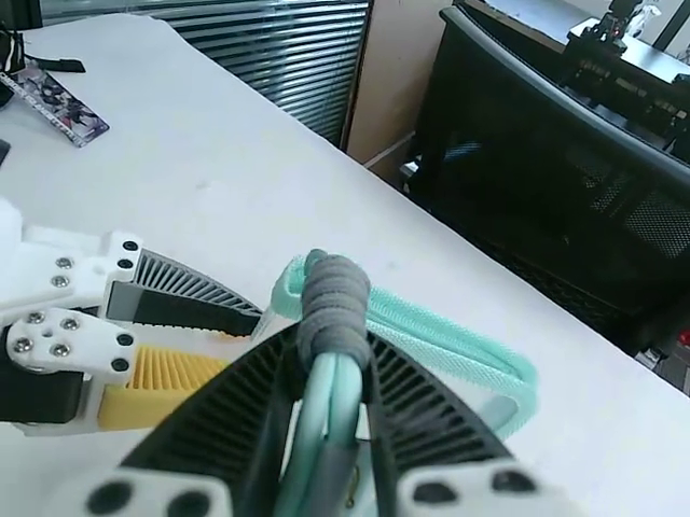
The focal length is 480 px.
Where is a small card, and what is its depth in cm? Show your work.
Location: (54, 102)
Edge pixels: (20, 71), (95, 137)
Size in pixels = sqrt((95 - 20)**2 + (137 - 71)**2) = 100 px
Physical size ~ 10.1 cm
Depth = focal length * physical size / size in pixels = 480 * 10.1 / 100 = 48.5 cm
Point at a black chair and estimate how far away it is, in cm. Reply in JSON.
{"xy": [561, 183], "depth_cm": 60.2}
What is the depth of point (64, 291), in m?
0.157
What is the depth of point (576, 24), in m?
1.371
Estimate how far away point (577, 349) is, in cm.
51.2
